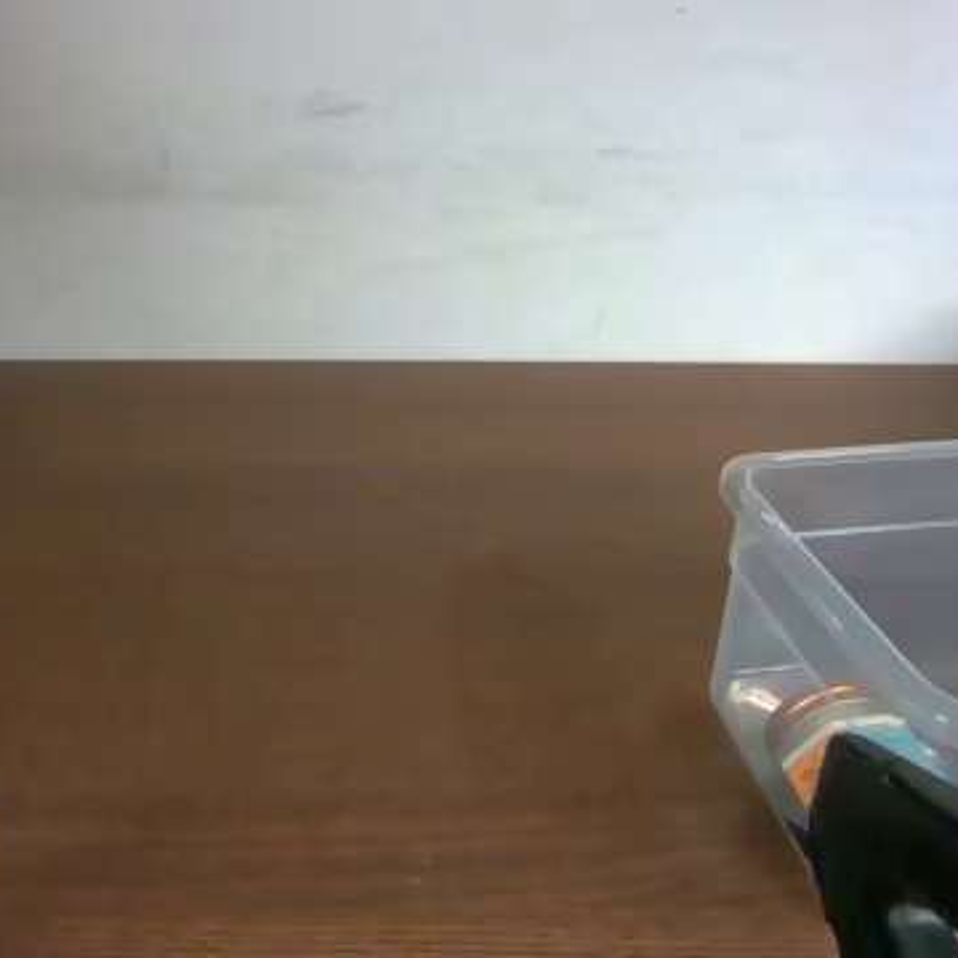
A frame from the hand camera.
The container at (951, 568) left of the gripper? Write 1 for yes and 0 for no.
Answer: 0
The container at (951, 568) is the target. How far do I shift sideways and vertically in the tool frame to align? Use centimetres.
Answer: right: 21.4, down: 10.5
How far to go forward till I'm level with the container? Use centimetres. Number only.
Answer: 21.4
